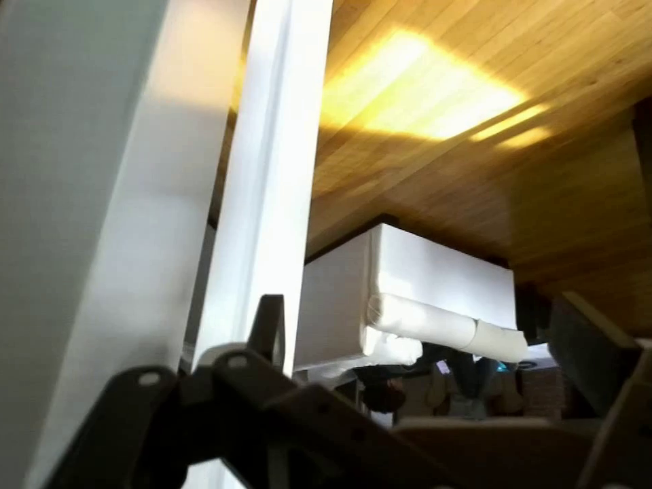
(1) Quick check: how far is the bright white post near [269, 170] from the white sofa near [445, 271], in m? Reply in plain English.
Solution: Close to 2.40 meters.
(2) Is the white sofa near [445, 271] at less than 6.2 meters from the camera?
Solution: Yes
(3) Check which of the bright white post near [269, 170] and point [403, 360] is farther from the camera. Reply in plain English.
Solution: That's point [403, 360].
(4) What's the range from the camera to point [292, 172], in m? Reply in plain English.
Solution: 1.08 meters, roughly.
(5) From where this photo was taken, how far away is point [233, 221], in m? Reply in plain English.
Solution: 1.04 meters, roughly.
